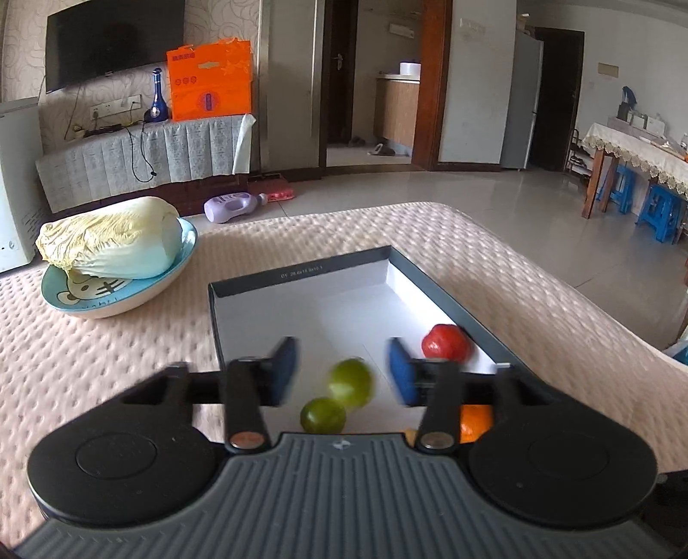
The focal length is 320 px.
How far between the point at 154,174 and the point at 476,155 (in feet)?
8.372

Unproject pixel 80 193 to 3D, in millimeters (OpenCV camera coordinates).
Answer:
(-1355, -391, 1206)

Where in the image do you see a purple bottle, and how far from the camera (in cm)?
(234, 207), 149.1 cm

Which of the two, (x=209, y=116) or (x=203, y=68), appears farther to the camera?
(x=209, y=116)

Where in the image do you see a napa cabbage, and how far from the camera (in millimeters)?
(112, 241), 256 millimeters

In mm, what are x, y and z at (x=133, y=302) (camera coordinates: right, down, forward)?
(-192, 30, 247)

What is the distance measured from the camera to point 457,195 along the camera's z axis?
2.101m

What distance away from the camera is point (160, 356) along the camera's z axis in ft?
0.737

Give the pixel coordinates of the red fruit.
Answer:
(445, 342)

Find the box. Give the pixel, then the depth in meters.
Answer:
(241,288), 0.255 meters

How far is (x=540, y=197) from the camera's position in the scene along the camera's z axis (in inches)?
91.50

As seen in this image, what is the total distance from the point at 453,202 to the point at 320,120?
1019 millimetres

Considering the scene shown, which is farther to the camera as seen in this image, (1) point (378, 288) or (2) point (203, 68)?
(2) point (203, 68)

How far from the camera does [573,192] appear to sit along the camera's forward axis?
2.583 metres

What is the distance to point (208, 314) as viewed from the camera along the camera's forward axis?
0.897 feet

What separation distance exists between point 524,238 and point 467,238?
4.933 feet

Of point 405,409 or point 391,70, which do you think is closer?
point 405,409

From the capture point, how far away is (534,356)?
238 millimetres

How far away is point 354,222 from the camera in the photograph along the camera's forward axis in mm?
446

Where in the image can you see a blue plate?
[86,301]

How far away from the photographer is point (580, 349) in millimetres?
239

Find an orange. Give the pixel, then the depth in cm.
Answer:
(475, 424), 15.2 cm

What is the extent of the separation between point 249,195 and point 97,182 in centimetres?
83.6
